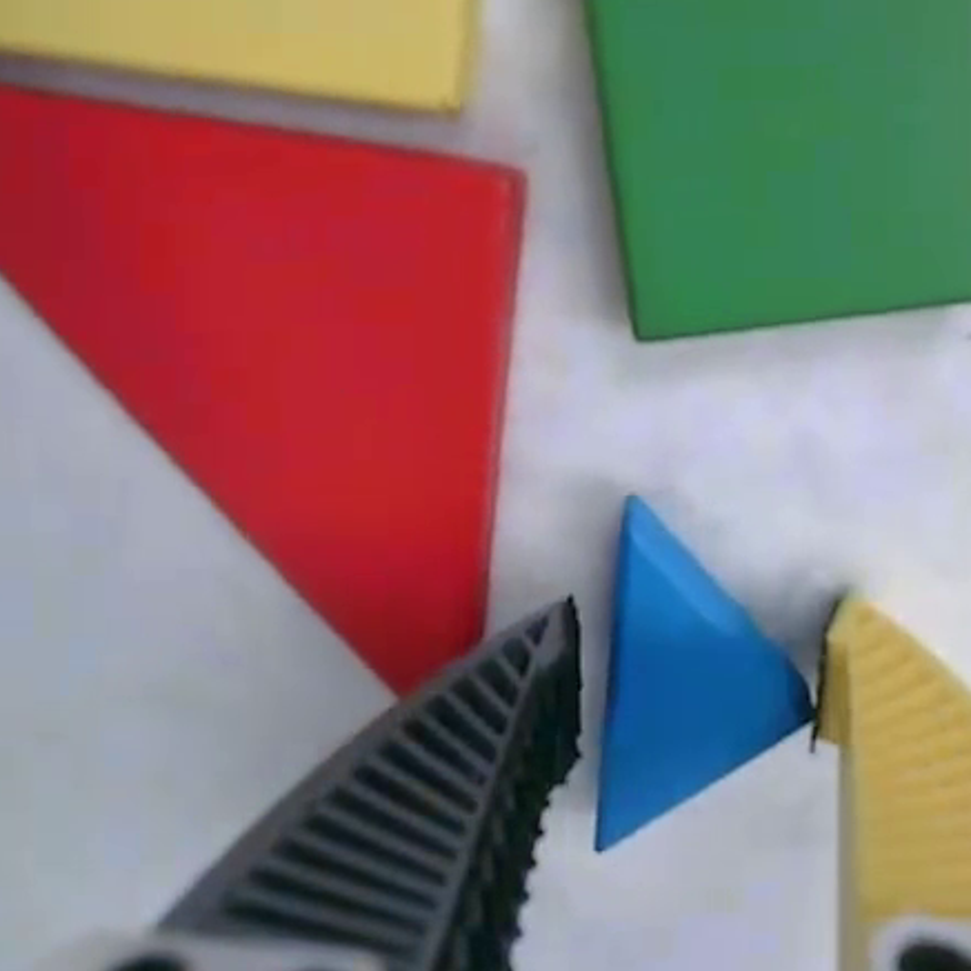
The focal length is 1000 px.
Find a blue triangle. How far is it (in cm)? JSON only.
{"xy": [683, 672], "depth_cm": 11.4}
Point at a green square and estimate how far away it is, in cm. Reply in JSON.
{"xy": [794, 127], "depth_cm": 9.3}
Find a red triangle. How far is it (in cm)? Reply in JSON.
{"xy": [263, 352], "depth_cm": 11.0}
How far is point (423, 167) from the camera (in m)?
0.101
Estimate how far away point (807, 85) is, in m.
0.091
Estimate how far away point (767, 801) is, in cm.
13.3
